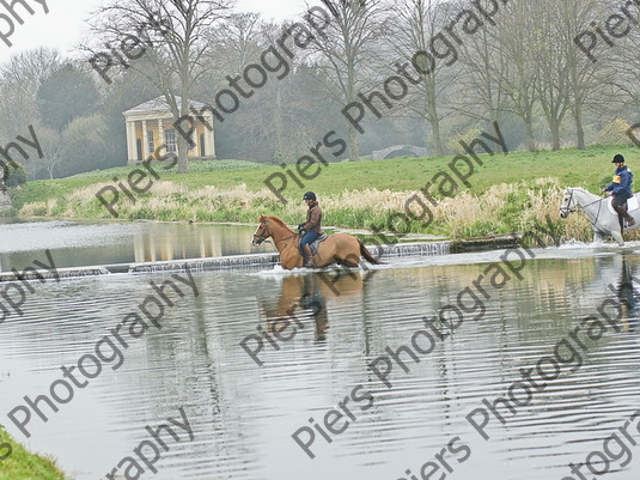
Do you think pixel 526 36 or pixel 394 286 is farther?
pixel 526 36

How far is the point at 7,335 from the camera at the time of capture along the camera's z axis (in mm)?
16538

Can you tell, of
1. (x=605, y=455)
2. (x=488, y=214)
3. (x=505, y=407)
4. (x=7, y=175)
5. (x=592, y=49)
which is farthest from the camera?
(x=7, y=175)

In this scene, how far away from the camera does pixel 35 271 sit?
87.8 feet

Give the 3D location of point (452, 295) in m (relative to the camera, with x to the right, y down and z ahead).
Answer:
(2.43, 1.01, 18.62)

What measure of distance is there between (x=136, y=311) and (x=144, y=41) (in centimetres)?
4772

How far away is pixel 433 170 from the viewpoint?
50.3m

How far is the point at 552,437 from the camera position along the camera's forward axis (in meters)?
8.99

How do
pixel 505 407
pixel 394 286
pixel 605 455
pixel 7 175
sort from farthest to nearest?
pixel 7 175 > pixel 394 286 > pixel 505 407 > pixel 605 455

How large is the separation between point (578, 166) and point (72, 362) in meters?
32.8

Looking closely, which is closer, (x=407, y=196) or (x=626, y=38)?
(x=407, y=196)

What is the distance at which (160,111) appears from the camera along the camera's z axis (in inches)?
3048

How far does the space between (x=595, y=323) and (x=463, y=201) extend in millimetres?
15923

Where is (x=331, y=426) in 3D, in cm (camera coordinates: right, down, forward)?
(12, 180, 978)

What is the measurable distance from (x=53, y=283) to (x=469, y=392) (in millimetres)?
16165

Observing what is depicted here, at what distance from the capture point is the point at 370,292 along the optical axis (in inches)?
771

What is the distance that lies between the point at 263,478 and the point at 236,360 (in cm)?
489

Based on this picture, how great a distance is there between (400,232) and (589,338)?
700 inches

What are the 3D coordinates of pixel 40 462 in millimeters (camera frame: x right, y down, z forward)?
(-2381, 1892, 8607)

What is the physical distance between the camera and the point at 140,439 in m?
9.66

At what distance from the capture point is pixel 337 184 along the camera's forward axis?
48856 millimetres

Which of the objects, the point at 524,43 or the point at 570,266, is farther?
the point at 524,43

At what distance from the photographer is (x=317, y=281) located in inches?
858
